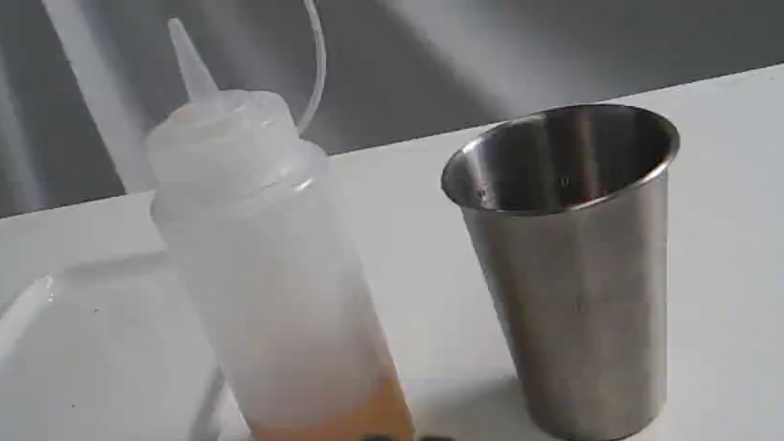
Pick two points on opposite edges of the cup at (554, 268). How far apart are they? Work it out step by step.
Real size: about 14.2 cm
Endpoints: (545, 431), (563, 107)
Apparent size = sqrt((563 - 545)^2 + (431 - 107)^2) = 324 px
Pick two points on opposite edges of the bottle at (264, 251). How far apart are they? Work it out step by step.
Real size: about 6.6 cm
Endpoints: (185, 287), (340, 217)
Apparent size = sqrt((340 - 185)^2 + (287 - 217)^2) = 170 px
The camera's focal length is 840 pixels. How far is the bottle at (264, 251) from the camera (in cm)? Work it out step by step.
Distance = focal length * real size / apparent size = 840 * 6.6 / 170 = 32.6 cm
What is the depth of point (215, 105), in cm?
30.6
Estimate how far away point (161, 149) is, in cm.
30.3
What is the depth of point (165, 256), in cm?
61.4
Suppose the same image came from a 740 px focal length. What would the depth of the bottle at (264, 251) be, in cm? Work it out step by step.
Distance = focal length * real size / apparent size = 740 * 6.6 / 170 = 28.7 cm
